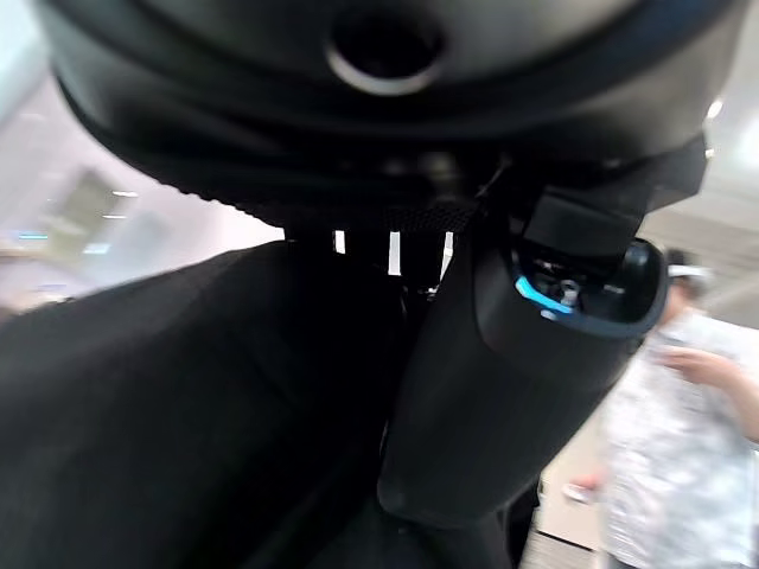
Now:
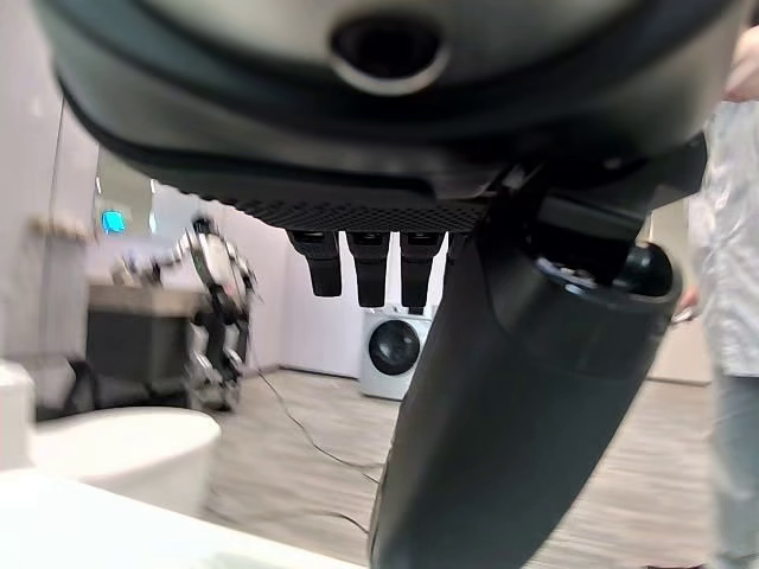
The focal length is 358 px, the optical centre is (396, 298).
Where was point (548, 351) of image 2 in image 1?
on the gripper
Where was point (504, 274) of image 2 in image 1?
on the gripper
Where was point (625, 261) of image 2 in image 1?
on the gripper
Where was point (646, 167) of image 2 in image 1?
on the gripper
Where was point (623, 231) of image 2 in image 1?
on the gripper
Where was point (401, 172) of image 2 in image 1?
on the gripper
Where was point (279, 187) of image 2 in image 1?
on the gripper
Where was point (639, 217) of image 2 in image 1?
on the gripper
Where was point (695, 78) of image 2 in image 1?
on the gripper
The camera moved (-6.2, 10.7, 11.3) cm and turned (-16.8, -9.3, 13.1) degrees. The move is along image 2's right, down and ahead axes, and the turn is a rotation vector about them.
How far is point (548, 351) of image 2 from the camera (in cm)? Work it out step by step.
Match in image 1: it moves with the camera, so can't triangulate
Depth ≈ 6.2 cm
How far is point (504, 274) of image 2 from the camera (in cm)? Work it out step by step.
Match in image 1: it moves with the camera, so can't triangulate
Depth ≈ 6.5 cm
